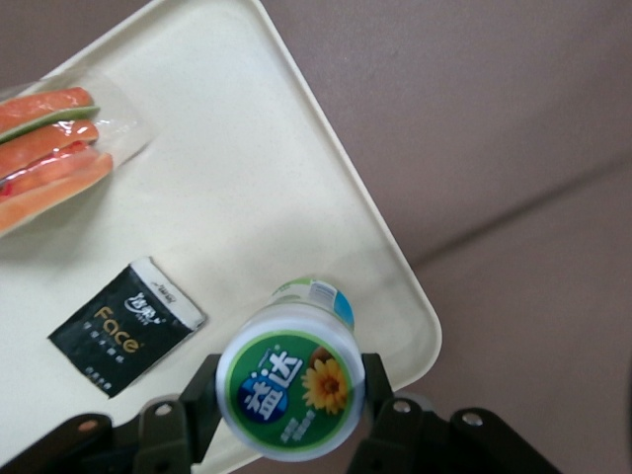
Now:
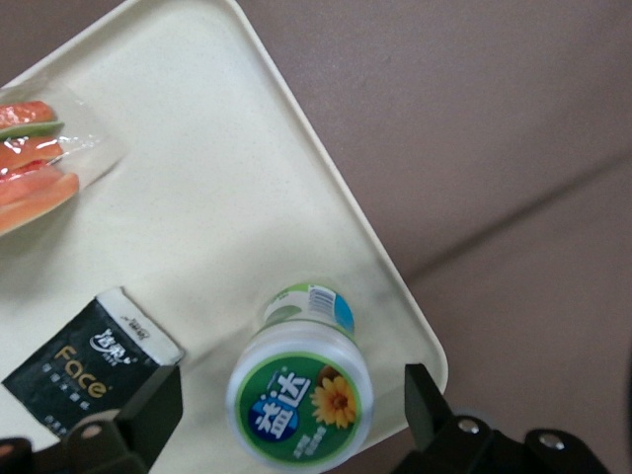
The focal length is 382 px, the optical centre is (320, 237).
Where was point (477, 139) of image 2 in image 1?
[475, 128]
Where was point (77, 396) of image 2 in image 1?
[113, 351]
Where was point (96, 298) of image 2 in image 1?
[130, 265]
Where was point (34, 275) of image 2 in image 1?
[72, 244]
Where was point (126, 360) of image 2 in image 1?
[156, 321]
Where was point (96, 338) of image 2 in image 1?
[130, 300]
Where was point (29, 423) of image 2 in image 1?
[71, 373]
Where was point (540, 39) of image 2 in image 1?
[537, 36]
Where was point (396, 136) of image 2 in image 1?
[401, 124]
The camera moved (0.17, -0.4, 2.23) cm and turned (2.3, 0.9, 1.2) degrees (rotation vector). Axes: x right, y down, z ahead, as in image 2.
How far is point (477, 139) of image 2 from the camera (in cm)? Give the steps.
Match in image 1: (475, 128)
Lens distortion: small
Without the rotation = (475, 128) rotated by (-2.3, -0.9, -1.2) degrees = (464, 142)
Disparity in x = 464 - 477 = -13 px
Pixels from centre = 464 - 320 = 144 px
Depth = (focal length * move right - pixels from centre * move ahead) / disparity = (382 * 0.17 - 144 * 2.23) / (-13) = (64.94 - 321.12) / (-13) = -256.18 / (-13) = 19.7 cm
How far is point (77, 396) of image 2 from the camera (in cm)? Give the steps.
Match in image 1: (113, 351)
Lens distortion: small
Without the rotation = (113, 351) rotated by (-2.3, -0.9, -1.2) degrees = (105, 373)
Disparity in x = 105 - 77 = 28 px
Pixels from centre = 105 - 320 = -215 px
Depth = (focal length * move right - pixels from centre * move ahead) / disparity = (382 * 0.17 - (-215) * 2.23) / 28 = (64.94 - (-479.45)) / 28 = 544.39 / 28 = 19.4 cm
